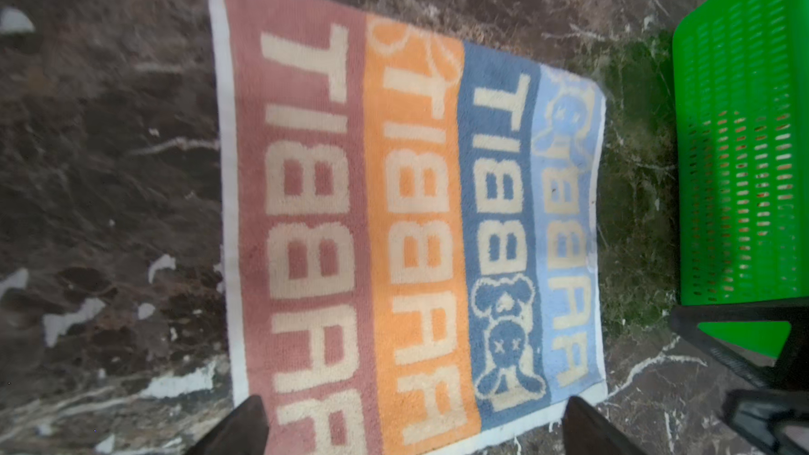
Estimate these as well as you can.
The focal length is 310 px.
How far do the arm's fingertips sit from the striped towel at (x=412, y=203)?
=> That's about 11.5 cm.
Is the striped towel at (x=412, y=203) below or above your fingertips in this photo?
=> In the photo, the striped towel at (x=412, y=203) is above the fingertips.
